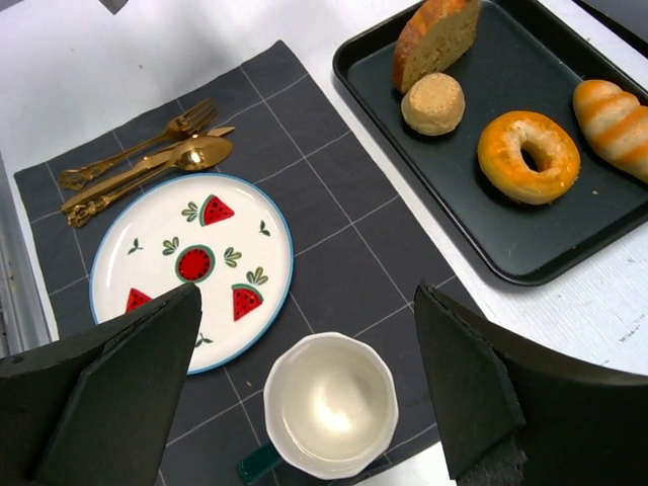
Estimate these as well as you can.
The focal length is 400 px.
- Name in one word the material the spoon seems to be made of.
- Metal
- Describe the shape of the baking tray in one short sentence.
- The tray is a rectangle with rounded corners.
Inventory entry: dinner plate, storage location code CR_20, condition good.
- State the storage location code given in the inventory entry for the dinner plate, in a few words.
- Location code CR_20
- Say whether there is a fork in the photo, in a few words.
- Yes, there is a fork.
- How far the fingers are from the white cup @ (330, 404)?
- Approx. 6.0 in.
